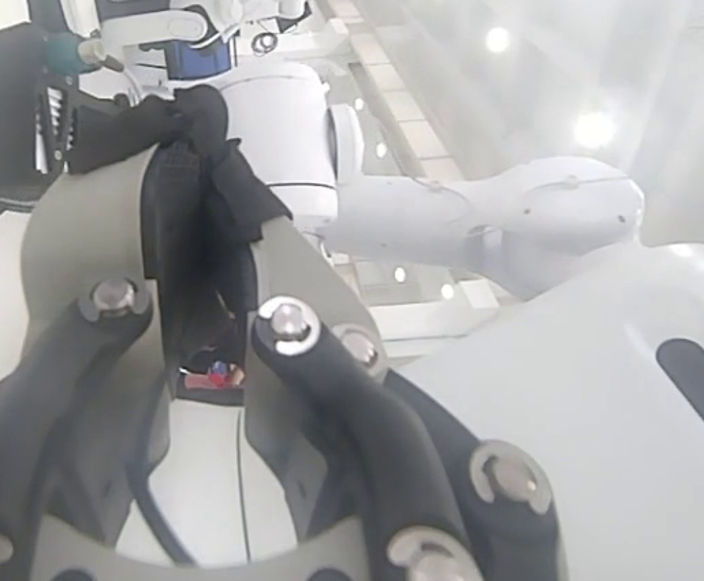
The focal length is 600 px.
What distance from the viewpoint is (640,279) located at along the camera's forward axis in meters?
0.456

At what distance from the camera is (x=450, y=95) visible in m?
5.688

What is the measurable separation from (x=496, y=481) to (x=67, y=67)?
211mm

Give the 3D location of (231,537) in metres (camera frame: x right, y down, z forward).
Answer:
(-0.073, 0.134, 0.371)

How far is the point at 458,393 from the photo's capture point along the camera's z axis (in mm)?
448

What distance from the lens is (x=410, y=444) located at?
0.083 meters

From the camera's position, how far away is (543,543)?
0.082 m

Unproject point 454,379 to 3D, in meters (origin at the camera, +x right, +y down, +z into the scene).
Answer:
(0.061, 0.053, 0.457)

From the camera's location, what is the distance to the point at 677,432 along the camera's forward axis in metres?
0.391

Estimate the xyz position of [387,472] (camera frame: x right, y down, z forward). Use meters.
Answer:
(0.003, 0.020, 0.079)

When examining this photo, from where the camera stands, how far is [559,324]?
457 millimetres

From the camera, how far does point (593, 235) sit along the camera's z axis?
547 millimetres

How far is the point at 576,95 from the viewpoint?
4902mm
